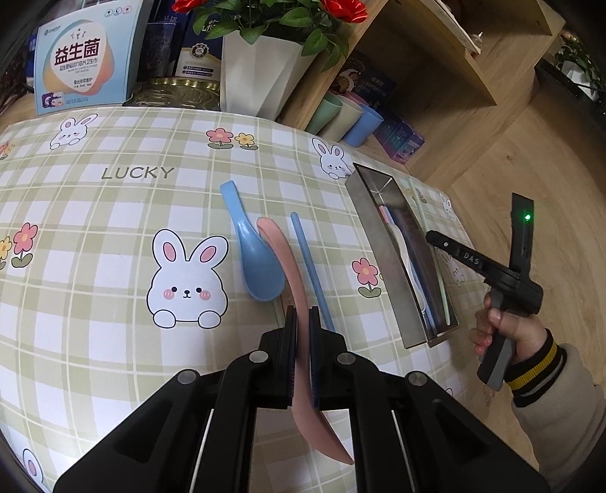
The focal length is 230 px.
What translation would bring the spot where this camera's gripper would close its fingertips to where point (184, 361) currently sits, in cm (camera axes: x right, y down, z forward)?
(-8.9, 4.8, 1.7)

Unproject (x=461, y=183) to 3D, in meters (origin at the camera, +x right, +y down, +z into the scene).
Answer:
(0.508, -0.218, 0.589)

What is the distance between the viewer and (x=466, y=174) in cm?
56.8

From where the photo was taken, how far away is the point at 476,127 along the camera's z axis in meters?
0.421

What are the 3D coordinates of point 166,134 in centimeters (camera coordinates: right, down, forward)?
(-19.1, -16.6, 25.9)

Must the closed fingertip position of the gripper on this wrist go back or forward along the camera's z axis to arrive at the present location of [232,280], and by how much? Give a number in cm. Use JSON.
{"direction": "forward", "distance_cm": 7.2}

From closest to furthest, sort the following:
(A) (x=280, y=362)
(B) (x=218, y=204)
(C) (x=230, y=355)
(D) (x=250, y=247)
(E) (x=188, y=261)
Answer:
(A) (x=280, y=362) → (C) (x=230, y=355) → (E) (x=188, y=261) → (D) (x=250, y=247) → (B) (x=218, y=204)

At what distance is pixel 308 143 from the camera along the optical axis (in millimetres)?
374

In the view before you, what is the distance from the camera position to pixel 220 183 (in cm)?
25.6

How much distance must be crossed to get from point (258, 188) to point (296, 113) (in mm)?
212

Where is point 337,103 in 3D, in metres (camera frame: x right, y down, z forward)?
(0.075, -0.310, 0.410)

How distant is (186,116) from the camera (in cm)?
29.6

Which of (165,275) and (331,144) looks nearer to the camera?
(165,275)

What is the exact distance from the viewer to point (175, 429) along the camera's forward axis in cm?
4.2

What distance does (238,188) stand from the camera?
0.866 feet

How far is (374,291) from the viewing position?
273 millimetres

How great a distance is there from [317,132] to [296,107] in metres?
0.084

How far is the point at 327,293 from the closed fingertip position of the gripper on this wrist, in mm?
113

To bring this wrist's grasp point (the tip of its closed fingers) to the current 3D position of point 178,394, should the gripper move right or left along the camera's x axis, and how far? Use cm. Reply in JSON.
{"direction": "left", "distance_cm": 3.8}

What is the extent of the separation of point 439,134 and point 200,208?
65.9 cm

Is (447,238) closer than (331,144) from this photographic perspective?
Yes

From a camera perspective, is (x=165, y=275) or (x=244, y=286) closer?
(x=165, y=275)

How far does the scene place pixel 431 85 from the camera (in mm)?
511

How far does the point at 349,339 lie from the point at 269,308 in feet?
0.289

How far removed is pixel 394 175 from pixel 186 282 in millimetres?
504

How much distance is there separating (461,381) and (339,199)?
1.156 feet

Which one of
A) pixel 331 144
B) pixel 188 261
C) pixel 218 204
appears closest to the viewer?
pixel 188 261
